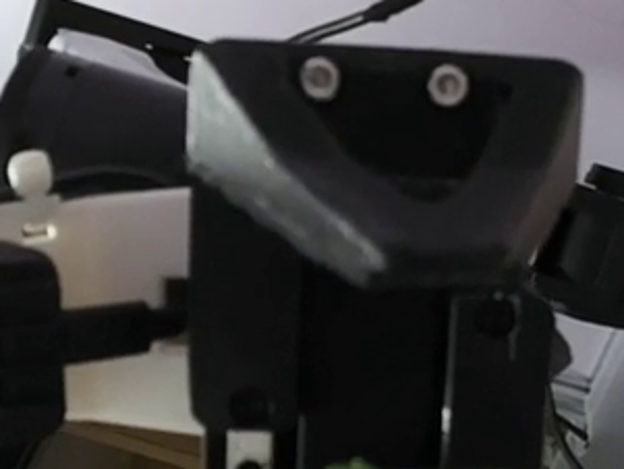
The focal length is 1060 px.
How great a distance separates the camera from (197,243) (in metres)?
0.186

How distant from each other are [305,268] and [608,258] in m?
0.420

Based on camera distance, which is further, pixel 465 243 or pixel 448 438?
pixel 448 438

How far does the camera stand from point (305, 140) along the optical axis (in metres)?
0.145

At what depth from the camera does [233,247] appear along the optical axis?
0.186 meters

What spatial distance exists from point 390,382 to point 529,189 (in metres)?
0.076

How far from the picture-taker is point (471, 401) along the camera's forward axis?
0.193 metres

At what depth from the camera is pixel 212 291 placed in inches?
7.39

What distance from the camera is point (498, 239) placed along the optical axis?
116 mm

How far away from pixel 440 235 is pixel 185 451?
1.665 m

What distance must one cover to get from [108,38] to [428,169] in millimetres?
382

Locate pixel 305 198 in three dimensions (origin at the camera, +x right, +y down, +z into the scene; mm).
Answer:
(-1, -5, 132)

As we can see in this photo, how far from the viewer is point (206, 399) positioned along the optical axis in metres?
0.192

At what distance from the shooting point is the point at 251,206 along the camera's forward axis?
152mm

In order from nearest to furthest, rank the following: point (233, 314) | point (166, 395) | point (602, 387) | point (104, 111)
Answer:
point (233, 314) < point (166, 395) < point (104, 111) < point (602, 387)

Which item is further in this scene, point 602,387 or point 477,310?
point 602,387

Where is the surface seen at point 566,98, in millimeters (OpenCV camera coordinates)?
(39, -21, 160)

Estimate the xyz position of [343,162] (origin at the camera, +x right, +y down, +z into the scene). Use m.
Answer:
(0.004, -0.009, 0.138)

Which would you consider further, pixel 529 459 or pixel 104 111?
pixel 104 111

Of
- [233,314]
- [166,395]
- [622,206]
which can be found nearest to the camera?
[233,314]

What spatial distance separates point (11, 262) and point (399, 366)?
73mm

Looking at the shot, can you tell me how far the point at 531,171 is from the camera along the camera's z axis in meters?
0.138

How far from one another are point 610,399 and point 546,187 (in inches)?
29.57
